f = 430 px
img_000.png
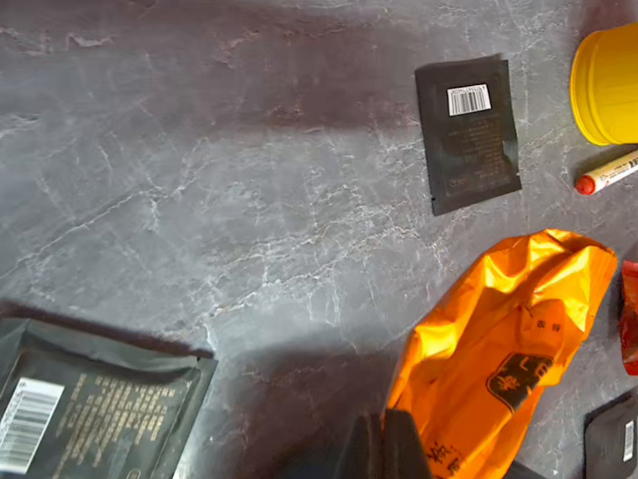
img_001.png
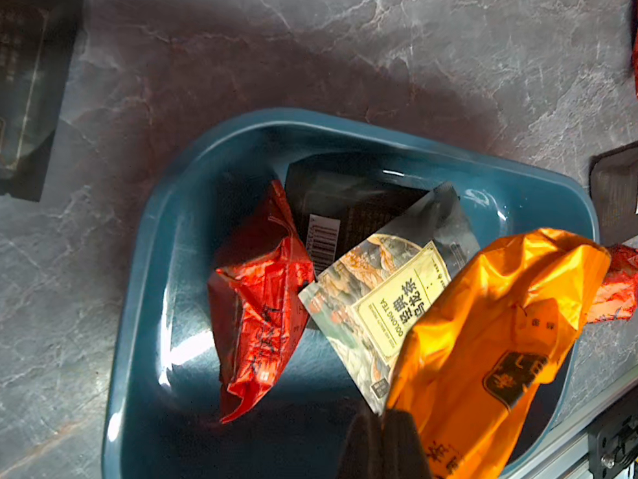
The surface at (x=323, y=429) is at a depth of 25.1cm.
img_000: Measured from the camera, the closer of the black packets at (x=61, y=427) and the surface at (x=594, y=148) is the black packets at (x=61, y=427).
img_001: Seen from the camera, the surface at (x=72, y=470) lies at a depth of 23.0cm.
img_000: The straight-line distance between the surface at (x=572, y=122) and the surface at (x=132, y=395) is 35.0cm.
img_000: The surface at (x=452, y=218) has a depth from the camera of 29.0cm.
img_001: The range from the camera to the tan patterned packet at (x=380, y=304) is 20.2cm.
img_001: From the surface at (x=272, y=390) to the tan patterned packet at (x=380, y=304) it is 9.0cm.
